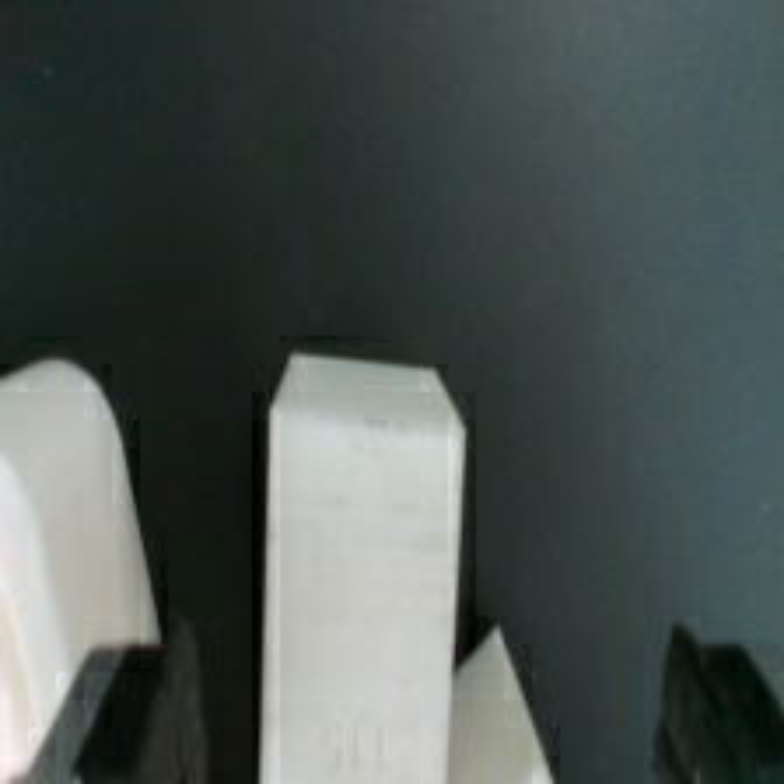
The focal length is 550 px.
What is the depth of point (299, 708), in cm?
9.2
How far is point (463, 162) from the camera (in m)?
0.11
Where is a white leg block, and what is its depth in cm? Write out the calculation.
Location: (365, 460)
Opposite edges: (269, 569), (454, 576)
Span in the image = sqrt((454 - 269)**2 + (576 - 569)**2) = 185 px
Actual span ~ 3.0 cm
Depth = focal length * actual span / span in the image = 550 * 3.0 / 185 = 8.9 cm
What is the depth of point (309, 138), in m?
0.11
